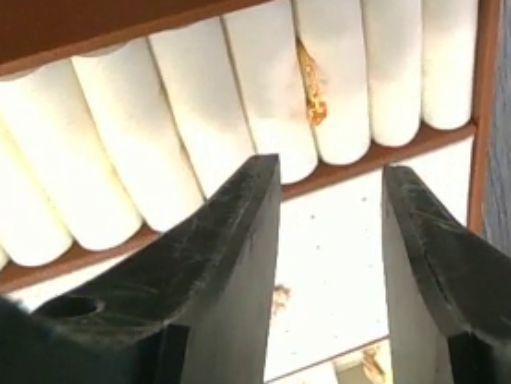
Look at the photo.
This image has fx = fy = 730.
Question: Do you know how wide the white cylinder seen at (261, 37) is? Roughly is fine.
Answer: Around 13 millimetres

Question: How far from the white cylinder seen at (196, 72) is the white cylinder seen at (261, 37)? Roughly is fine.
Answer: Around 15 millimetres

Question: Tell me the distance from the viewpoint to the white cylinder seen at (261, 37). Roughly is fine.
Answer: Around 146 millimetres

